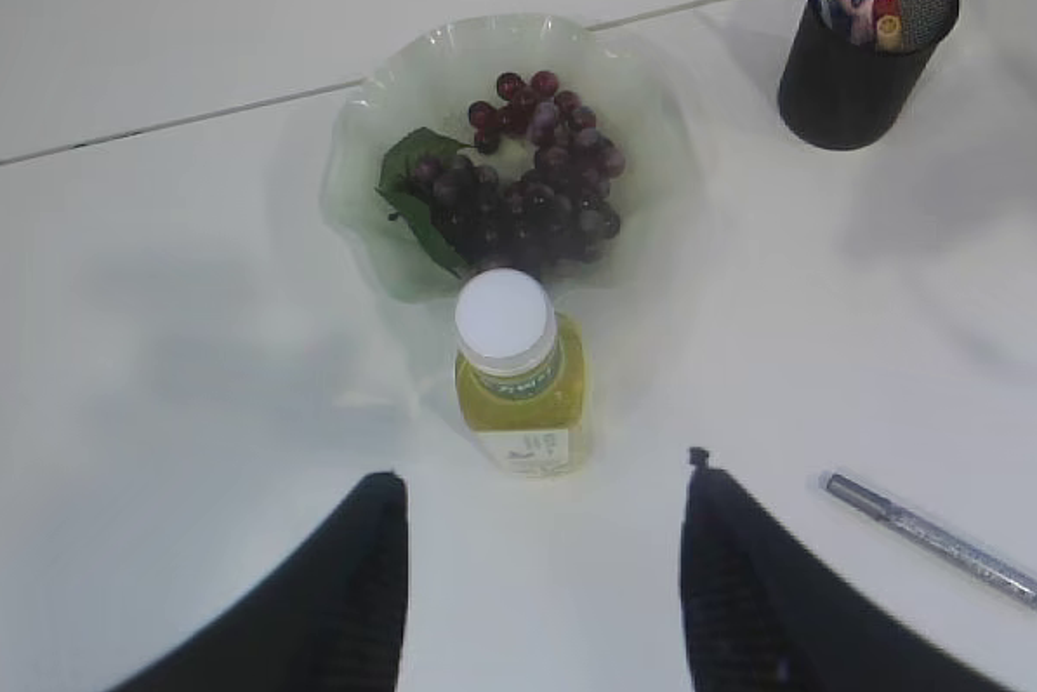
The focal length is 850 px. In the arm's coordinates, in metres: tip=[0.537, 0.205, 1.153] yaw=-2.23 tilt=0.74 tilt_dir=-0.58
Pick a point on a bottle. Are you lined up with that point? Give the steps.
Bottle: at (520, 360)
Where the gripper would land if it went straight down: (582, 617)
Gap right in the image ≈ -0.022 m
Gap up in the image ≈ 0.088 m
Image right, in the arm's axes = (cos(yaw), sin(yaw)) = (cos(-2.23), sin(-2.23)) = (-0.612, -0.790)
Image up, in the arm's axes = (-sin(yaw), cos(yaw)) = (0.790, -0.612)
Move = gap right × image right + gap up × image up = -0.022 × (-0.612, -0.790) + 0.088 × (0.790, -0.612) = (0.083, -0.036) m
Goal = tip + move = (0.537, 0.205) + (0.083, -0.036) = (0.620, 0.169) m
Distance to move = √(0.083² + (-0.036)²) = 0.090 m
Lined up (within 0.02 m)? 0.090 ≥ 0.02, so no
